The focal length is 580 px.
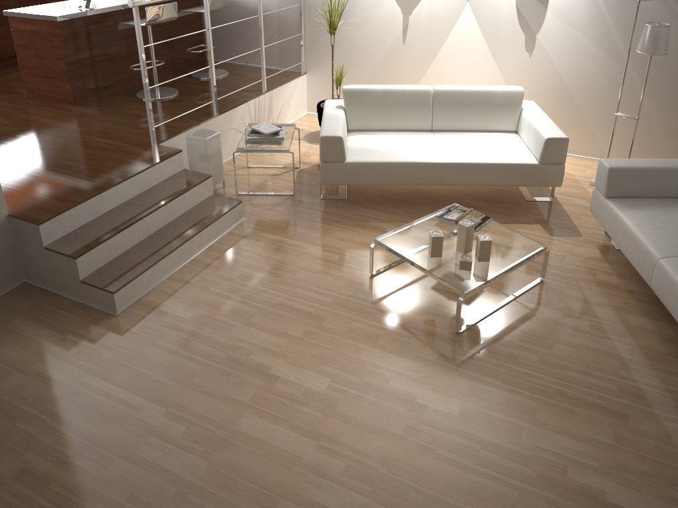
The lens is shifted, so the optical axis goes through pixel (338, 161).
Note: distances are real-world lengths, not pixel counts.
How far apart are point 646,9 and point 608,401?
3254mm

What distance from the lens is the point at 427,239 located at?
3.45 m

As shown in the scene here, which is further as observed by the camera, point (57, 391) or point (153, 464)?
point (57, 391)

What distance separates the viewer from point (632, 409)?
102 inches

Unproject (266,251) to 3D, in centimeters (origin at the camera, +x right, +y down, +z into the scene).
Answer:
(-47, 59, 379)

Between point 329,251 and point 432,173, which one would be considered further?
point 432,173

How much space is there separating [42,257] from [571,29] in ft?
14.2

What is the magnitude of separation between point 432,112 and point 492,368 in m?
2.32

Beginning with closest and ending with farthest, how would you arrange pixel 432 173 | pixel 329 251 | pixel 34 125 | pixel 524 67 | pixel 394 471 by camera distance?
pixel 394 471, pixel 329 251, pixel 432 173, pixel 34 125, pixel 524 67

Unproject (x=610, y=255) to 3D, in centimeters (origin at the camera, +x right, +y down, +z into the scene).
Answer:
(175, 61, 374)

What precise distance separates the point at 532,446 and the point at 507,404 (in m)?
0.23

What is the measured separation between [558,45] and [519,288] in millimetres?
2482

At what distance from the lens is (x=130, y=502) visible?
2.18m

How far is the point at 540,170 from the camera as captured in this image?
418 cm

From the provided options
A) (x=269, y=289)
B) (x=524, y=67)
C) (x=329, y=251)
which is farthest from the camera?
(x=524, y=67)

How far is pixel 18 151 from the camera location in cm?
418

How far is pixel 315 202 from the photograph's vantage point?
4419 mm

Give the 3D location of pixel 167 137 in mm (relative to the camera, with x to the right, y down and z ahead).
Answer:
(-1311, -185, 4440)

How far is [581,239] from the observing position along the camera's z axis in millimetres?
3928

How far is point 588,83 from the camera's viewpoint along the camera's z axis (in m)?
4.98

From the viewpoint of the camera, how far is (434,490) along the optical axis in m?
2.23

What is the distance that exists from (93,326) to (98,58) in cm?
297

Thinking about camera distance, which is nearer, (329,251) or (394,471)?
(394,471)
